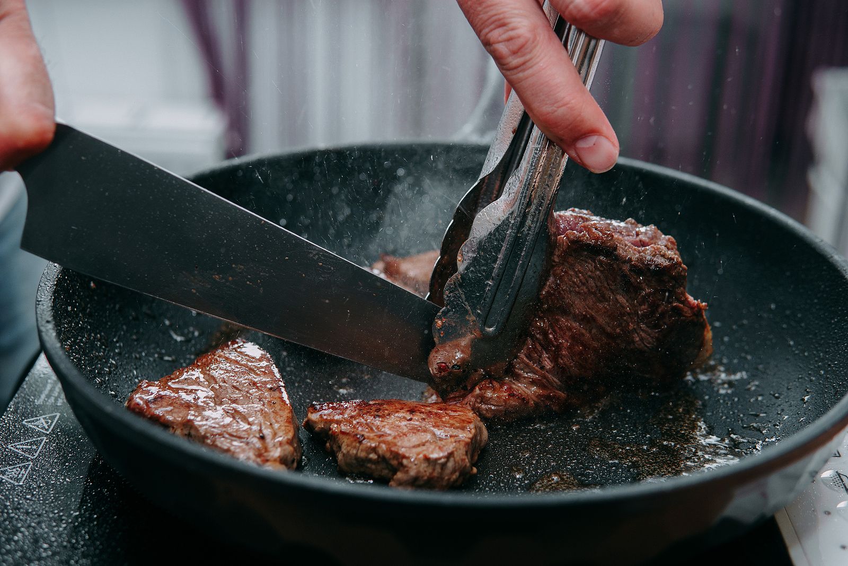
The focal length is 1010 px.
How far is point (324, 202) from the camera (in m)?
0.445
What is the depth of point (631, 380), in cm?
35.6
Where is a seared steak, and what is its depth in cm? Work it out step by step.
Pixel: (592, 323)
Edge pixels: (432, 397), (683, 267)
Span in the image = √((683 - 432)² + (397 - 267)²) = 283 px
Physical span ≈ 9.7 cm
Distance = focal length × physical span / span in the image = 1010 × 9.7 / 283 = 34.6 cm
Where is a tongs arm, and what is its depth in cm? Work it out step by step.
Pixel: (504, 240)
Edge pixels: (456, 376), (575, 29)
Span in the image = √((575 - 456)² + (376 - 29)²) = 367 px
Physical span ≈ 12.2 cm
Distance = focal length × physical span / span in the image = 1010 × 12.2 / 367 = 33.6 cm
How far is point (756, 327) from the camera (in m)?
0.386
